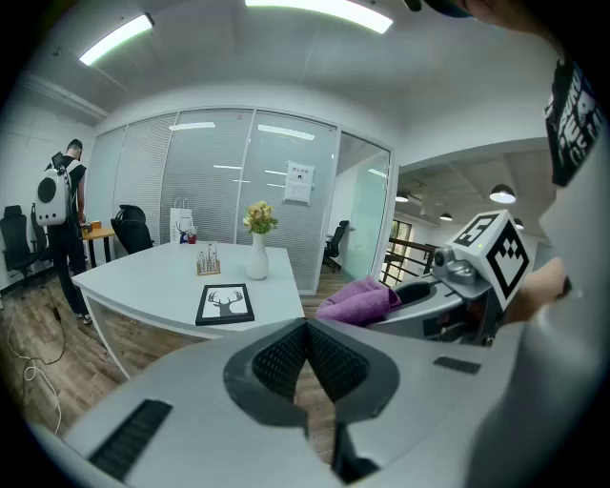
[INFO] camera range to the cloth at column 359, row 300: 0.4 feet
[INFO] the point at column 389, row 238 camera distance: 6.7 feet
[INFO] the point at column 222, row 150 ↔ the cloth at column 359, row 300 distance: 6.7 feet
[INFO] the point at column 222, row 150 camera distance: 4.6 feet
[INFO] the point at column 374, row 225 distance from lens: 7.1 feet
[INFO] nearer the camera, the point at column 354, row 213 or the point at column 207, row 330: the point at column 207, row 330
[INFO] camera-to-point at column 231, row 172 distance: 4.9 feet
